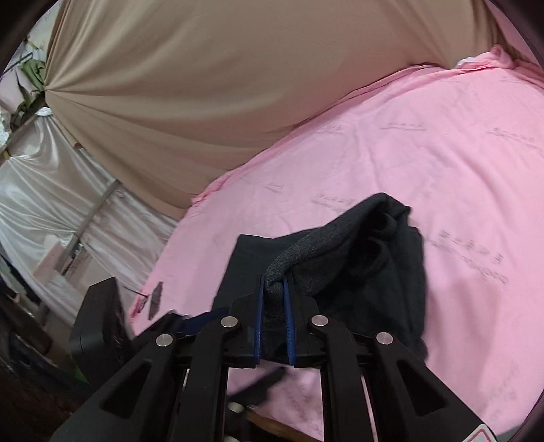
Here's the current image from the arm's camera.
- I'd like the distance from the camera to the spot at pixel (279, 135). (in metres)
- About 0.611 m from the camera.
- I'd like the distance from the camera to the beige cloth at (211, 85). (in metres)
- About 0.444 m from the camera.
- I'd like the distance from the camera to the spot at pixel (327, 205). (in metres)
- About 0.330 m from the camera.
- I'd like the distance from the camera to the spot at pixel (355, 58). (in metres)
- About 0.348 m from the camera.
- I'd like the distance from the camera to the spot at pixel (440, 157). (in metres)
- About 0.219 m from the camera.
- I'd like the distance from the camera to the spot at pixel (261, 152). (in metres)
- About 0.659 m from the camera.
